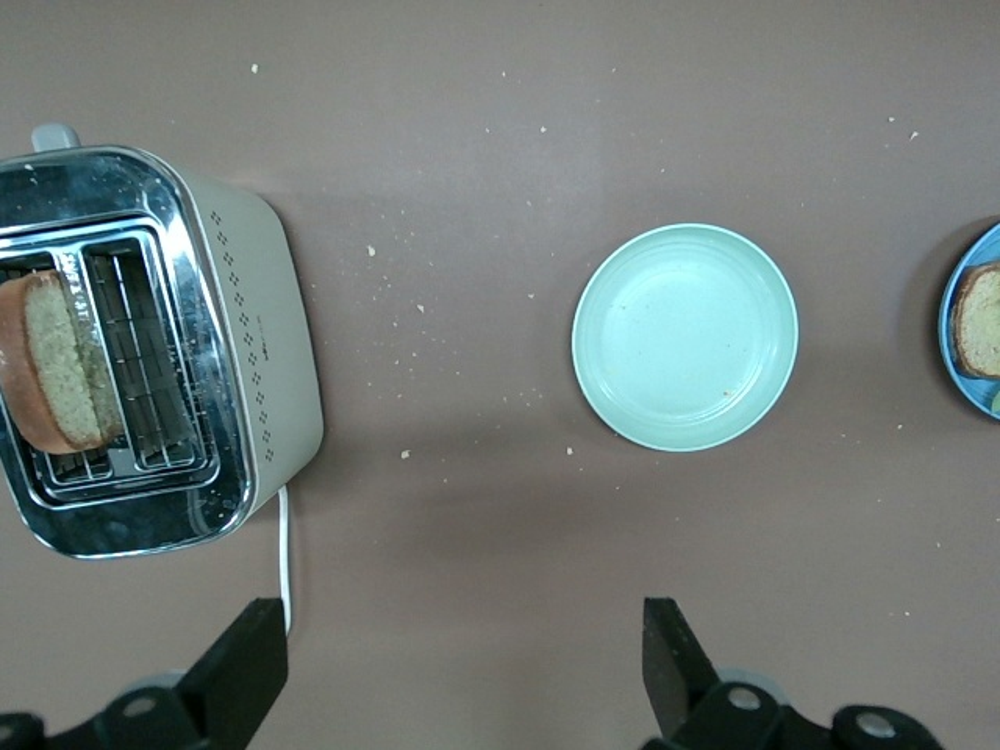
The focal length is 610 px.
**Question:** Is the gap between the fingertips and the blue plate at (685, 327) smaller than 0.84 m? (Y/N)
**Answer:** Y.

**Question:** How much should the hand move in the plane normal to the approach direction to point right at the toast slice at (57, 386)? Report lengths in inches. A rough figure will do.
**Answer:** 9 in to the left, 2 in up.

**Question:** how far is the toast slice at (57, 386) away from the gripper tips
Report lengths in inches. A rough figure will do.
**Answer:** 12 in.

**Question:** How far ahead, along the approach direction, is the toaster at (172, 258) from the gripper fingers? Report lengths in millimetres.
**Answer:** 199 mm.

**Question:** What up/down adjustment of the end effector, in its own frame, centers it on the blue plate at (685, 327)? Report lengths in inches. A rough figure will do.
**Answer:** 3 in up.

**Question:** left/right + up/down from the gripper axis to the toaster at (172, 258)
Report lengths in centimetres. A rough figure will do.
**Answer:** 18 cm to the left, 12 cm up.

